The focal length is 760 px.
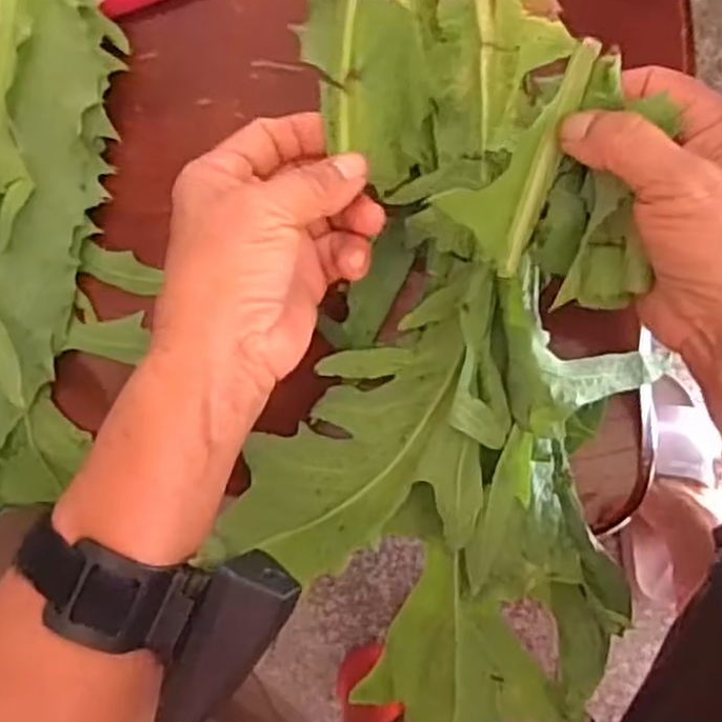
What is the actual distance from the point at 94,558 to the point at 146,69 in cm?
26.5

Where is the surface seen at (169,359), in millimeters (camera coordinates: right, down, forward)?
(-69, 0, 277)

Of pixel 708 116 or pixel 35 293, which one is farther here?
pixel 35 293

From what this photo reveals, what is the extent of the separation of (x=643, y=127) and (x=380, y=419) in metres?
0.17

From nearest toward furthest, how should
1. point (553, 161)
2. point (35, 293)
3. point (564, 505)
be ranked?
point (553, 161) → point (564, 505) → point (35, 293)

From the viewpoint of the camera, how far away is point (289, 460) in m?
0.38

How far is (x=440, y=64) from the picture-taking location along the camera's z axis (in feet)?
1.17

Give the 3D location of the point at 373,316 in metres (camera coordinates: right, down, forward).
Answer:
(0.006, -0.022, 0.385)

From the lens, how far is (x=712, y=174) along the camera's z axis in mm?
266

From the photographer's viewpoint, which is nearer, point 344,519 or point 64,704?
point 64,704

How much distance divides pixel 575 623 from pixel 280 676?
0.51 m

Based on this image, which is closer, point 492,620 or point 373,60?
point 373,60

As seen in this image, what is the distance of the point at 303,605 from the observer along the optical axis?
78.9 cm

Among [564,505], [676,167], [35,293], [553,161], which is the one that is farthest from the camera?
[35,293]

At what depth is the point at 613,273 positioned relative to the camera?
311 millimetres

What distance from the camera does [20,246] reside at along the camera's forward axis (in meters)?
0.40

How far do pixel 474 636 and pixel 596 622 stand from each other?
0.06 m

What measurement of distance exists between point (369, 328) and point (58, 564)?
0.591 feet

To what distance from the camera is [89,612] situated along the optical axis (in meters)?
0.28

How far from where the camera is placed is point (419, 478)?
358 millimetres

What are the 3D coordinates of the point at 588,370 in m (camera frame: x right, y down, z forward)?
(0.105, 0.005, 0.351)

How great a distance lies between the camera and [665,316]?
297 millimetres

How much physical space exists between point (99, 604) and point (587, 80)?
0.881ft
